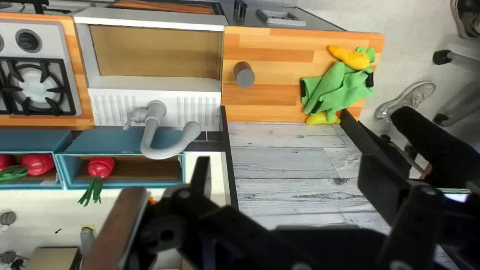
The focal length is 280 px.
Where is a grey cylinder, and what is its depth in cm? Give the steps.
Position in the image: (245, 77)
Opposite edges: (234, 78), (252, 70)
Span in pixels = √((252 - 234)² + (78 - 70)²) = 20 px
Real span ≈ 4.3 cm
Depth = focal length × real span / span in pixels = 280 × 4.3 / 20 = 60.2 cm
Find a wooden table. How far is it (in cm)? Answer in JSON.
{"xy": [277, 93], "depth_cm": 71.7}
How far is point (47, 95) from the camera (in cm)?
67.2
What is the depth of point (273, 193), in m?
0.52
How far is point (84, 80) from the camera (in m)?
0.67
